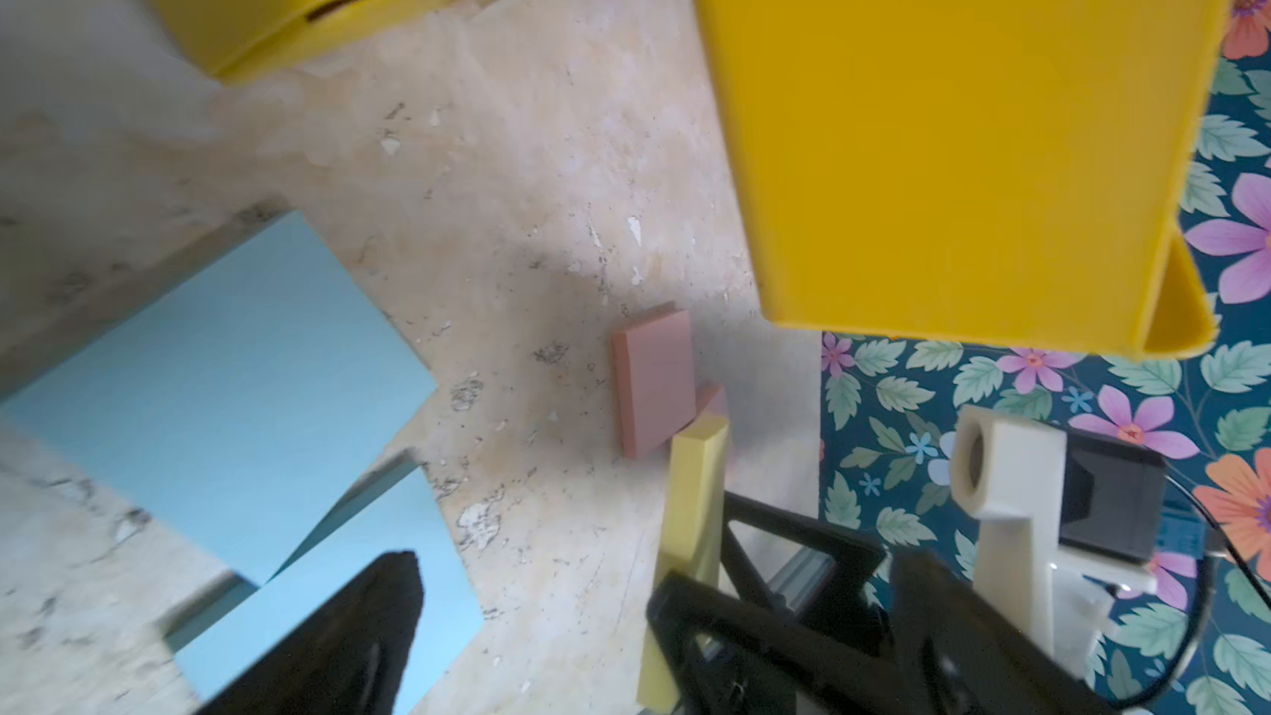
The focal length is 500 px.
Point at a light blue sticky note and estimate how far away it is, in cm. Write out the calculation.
Location: (235, 403)
Edges: (145, 307), (320, 518)
Apparent size = sqrt((320 - 145)**2 + (518 - 307)**2) = 274 px
Real size ~ 7.5 cm
Depth = focal length * real size / apparent size = 500 * 7.5 / 274 = 13.7 cm
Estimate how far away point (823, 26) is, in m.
0.071
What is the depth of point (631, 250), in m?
0.321
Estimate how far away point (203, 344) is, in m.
0.137
